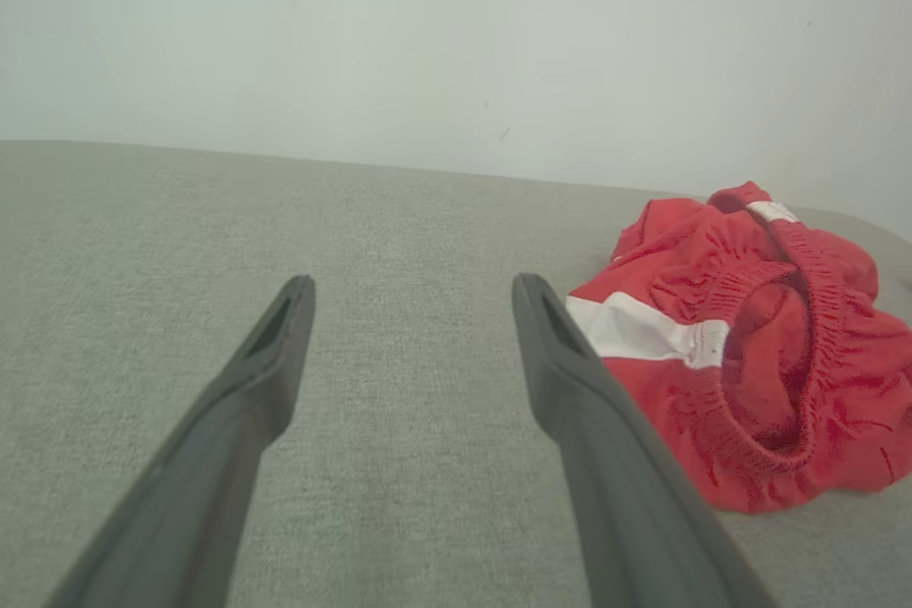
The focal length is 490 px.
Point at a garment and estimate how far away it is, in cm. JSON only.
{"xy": [776, 376], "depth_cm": 20.7}
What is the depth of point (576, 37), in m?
0.58
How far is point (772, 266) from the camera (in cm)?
23.2
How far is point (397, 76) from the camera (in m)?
0.58
